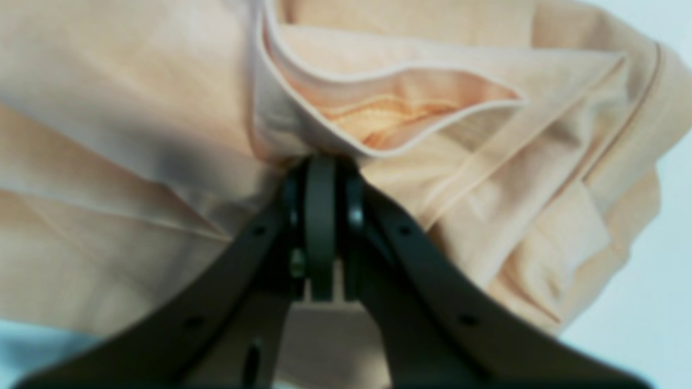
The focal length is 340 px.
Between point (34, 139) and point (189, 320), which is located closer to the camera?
point (189, 320)

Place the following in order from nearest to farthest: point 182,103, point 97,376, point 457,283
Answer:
point 97,376 < point 457,283 < point 182,103

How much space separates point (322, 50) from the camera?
0.11 metres

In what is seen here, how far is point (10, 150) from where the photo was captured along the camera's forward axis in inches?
4.23

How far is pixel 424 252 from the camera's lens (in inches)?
2.91

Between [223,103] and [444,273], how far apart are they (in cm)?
8.1

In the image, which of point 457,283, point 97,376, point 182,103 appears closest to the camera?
point 97,376

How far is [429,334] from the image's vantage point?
0.06 metres

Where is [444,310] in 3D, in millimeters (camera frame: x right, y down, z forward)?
(17, 20, 59)

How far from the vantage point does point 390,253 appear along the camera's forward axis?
0.255 ft

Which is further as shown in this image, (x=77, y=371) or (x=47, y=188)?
(x=47, y=188)

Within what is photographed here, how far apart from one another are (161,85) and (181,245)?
2.34 inches

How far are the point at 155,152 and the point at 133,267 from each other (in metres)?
0.05

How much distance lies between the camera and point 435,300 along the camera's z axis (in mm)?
61

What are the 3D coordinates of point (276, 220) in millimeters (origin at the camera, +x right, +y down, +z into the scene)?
(-17, 7, 84)

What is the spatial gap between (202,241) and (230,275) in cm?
7.0

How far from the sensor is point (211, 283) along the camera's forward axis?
0.06m

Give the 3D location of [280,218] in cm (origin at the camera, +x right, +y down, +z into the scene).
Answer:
(-1.6, 0.6, 8.6)

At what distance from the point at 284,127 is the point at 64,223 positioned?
0.302 ft

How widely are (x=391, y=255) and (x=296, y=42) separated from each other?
71 mm

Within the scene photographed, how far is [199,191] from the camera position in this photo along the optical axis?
11.4cm

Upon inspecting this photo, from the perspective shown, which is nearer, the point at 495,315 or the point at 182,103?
the point at 495,315

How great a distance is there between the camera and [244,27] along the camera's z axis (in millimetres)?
101
